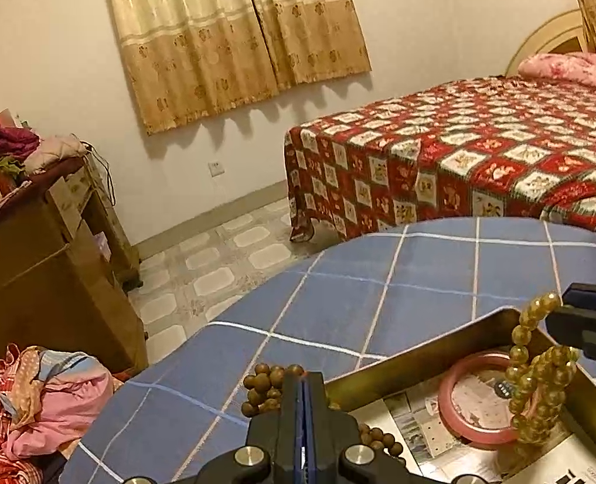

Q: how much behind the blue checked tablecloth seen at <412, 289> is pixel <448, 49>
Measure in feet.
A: Looks like 7.0 feet.
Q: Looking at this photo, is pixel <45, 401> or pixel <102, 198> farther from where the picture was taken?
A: Pixel <102, 198>.
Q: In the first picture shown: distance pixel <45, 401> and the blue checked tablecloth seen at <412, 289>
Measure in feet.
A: Roughly 3.3 feet in a straight line.
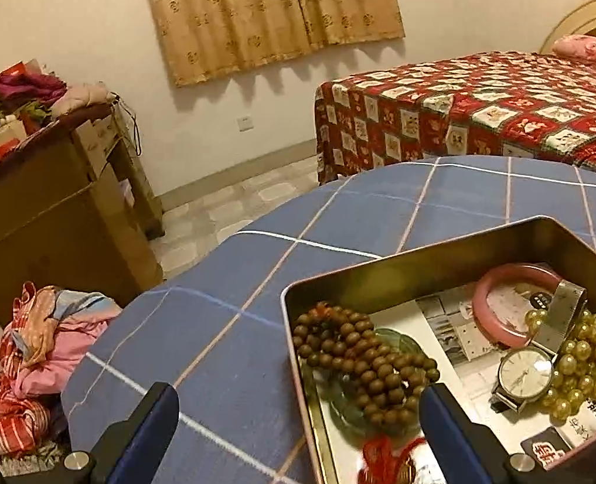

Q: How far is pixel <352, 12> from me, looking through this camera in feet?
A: Roughly 6.3 feet.
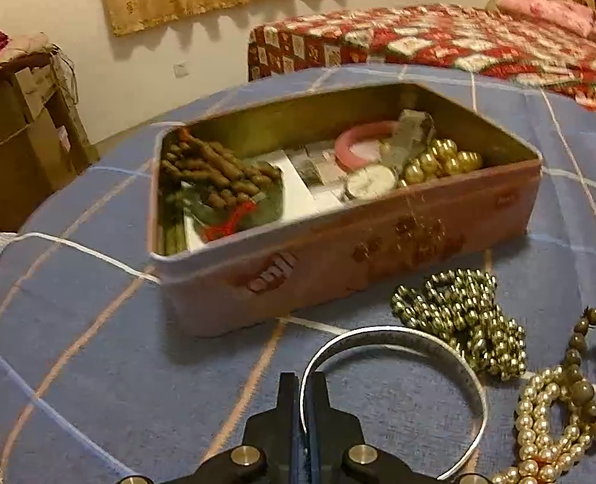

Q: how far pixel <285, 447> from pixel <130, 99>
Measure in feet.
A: The distance is about 7.6 feet.
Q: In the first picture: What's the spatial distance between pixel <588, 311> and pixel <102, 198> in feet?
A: Approximately 6.2 feet.
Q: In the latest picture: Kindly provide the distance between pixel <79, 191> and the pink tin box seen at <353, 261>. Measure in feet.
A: Just about 0.9 feet.
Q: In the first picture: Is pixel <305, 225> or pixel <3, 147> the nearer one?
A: Pixel <3, 147> is in front.
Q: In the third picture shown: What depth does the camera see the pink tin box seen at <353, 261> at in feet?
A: Maybe 0.5 feet.
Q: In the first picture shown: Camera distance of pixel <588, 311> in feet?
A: 0.4 feet, roughly.
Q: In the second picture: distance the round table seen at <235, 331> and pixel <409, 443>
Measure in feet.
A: Best guess: 0.5 feet.
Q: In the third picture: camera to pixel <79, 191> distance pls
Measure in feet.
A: Around 0.9 feet.
